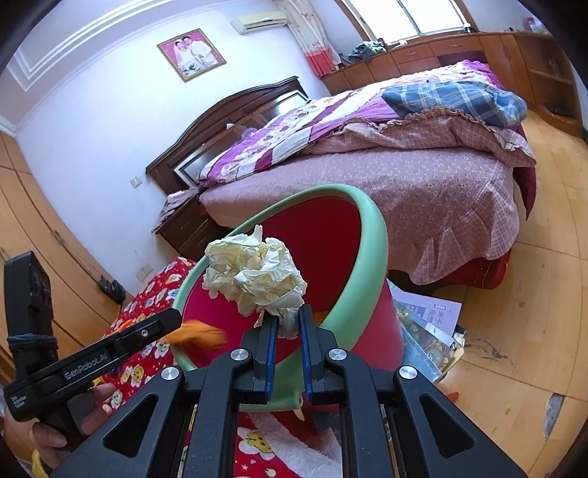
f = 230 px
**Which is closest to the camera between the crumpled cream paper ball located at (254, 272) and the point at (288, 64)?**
crumpled cream paper ball located at (254, 272)

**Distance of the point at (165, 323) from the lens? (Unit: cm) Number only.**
15.6

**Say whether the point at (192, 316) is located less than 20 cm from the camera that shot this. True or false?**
false

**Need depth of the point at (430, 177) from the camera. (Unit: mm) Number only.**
366

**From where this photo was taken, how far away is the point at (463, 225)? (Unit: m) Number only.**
0.343

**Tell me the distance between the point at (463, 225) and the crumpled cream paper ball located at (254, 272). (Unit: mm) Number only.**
428

